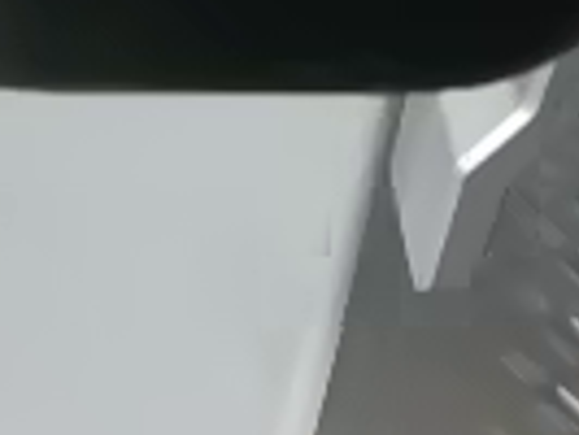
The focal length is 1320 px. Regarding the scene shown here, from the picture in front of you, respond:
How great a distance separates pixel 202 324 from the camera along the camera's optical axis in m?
0.37

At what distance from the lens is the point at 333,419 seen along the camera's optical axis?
34.7cm

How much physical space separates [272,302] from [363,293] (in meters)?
0.03

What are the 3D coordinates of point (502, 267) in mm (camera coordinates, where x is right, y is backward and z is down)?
(56, -367, 13)

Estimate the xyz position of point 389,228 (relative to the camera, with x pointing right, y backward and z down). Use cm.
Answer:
(2.7, -37.5, 0.3)

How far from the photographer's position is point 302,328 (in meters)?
0.36

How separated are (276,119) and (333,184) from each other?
0.096 feet

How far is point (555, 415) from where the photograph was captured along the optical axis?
0.34 metres

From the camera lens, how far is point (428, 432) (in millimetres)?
344

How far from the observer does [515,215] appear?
0.38 m

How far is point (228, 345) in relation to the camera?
0.36m

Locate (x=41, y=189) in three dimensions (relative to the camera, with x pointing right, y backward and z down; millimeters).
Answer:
(-74, -393, -8)

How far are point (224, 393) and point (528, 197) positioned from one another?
0.329 ft

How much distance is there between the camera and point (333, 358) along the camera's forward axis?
0.36 meters

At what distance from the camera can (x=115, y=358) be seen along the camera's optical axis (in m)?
0.36
